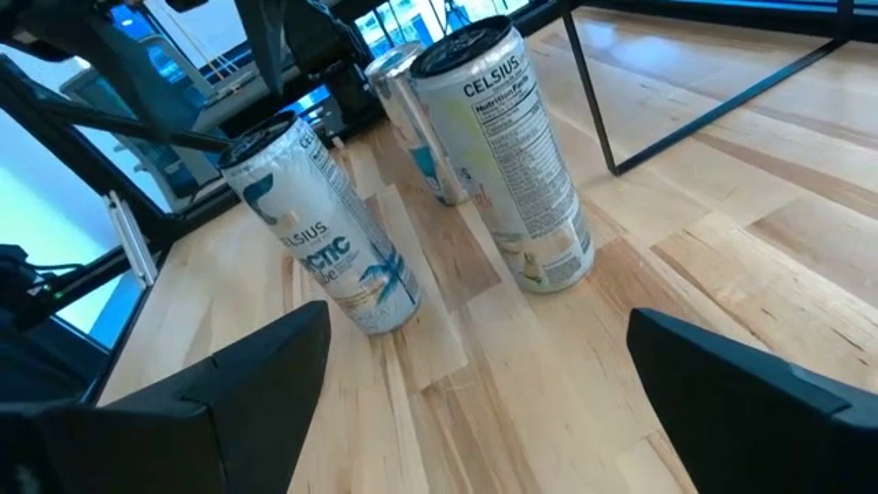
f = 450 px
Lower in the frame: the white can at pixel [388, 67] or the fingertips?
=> the fingertips
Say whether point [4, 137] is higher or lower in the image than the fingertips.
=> higher
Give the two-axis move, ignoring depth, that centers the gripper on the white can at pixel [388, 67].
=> 54 mm left; 65 mm up
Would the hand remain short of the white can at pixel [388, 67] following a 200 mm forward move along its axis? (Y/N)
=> Y
